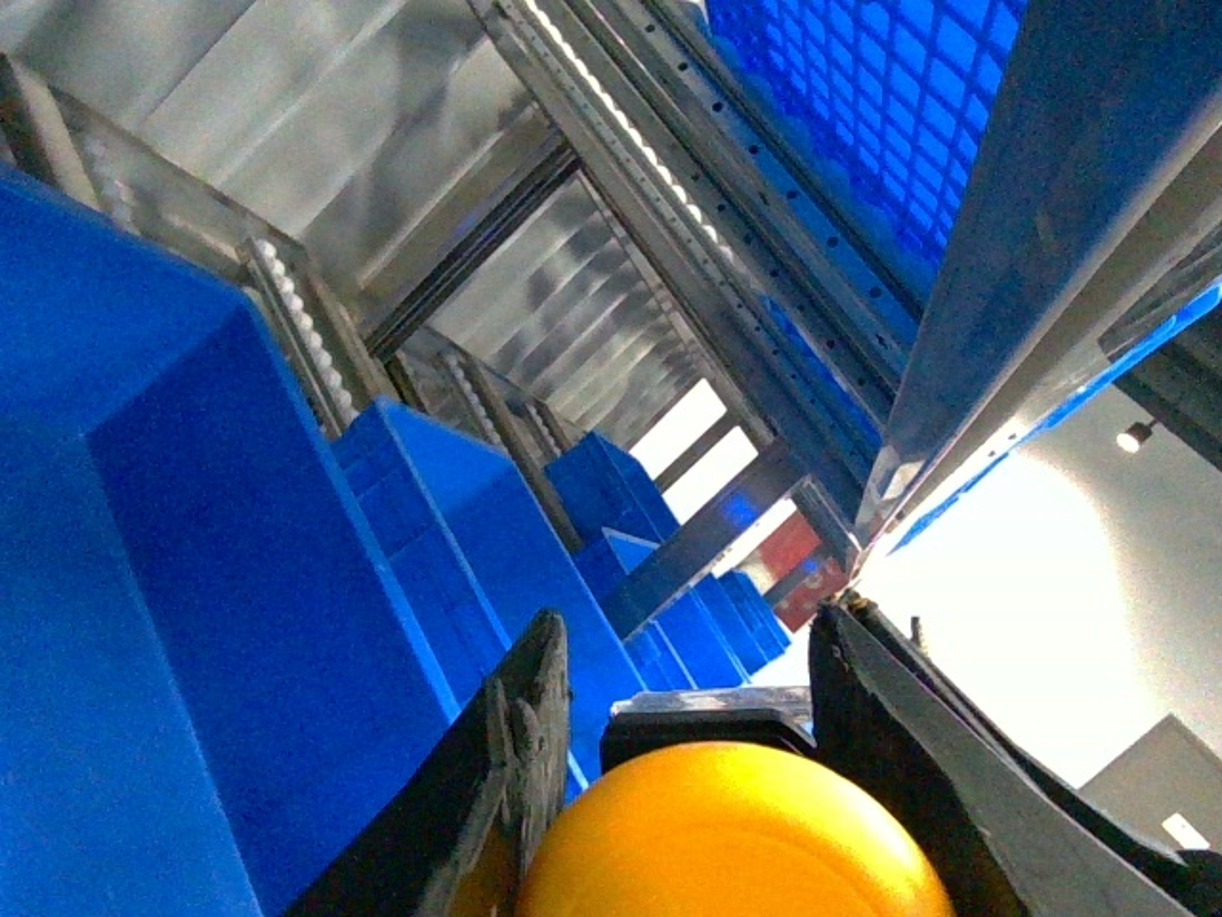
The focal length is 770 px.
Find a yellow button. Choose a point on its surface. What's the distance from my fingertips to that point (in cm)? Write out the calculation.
Where the fingertips would meet: pixel (678, 629), depth ≈ 10.2 cm
Yellow button: pixel (711, 830), depth ≈ 6.4 cm
Ahead = object depth - fingertip depth = 6.4 - 10.2 = -3.8 cm
Right of the fingertips ≈ 0.0 cm
Down from the fingertips ≈ 0.9 cm
Straight-line distance = sqrt(ahead^2 + right^2 + down^2) = sqrt((-3.8)^2 + 0.0^2 + 0.9^2) = 3.9 cm
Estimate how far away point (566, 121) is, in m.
1.107
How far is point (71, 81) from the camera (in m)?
0.941
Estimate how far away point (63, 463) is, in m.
0.549
